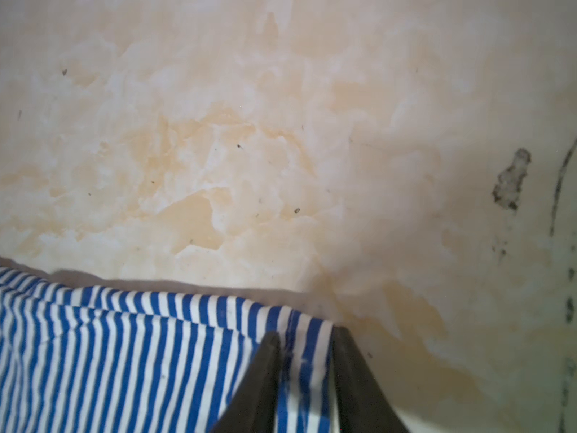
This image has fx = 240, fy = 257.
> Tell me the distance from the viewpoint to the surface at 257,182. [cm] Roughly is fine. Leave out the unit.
12
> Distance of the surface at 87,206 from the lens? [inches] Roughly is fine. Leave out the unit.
6
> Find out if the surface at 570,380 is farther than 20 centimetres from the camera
No.
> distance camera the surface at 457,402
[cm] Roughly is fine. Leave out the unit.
9
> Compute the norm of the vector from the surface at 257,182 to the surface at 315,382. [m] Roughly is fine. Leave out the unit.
0.09
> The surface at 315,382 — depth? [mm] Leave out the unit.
100
